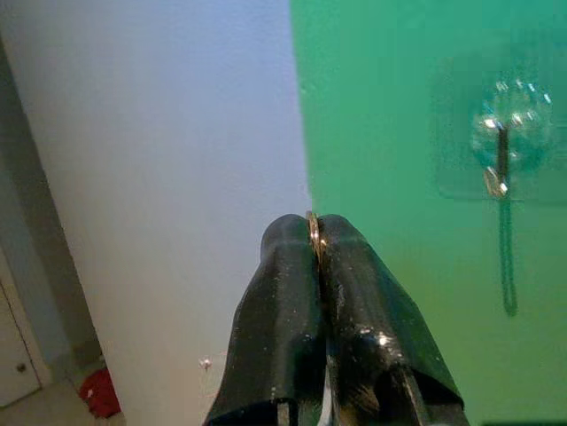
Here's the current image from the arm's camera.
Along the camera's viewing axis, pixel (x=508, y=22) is 0.134 m out.
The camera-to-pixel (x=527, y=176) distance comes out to 0.142 m.
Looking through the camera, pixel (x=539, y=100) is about 0.134 m away.
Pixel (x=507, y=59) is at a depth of 0.137 m.
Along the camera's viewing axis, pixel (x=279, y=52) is 0.227 m out.
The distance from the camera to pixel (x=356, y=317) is 0.061 m.
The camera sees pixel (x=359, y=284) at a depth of 0.065 m.
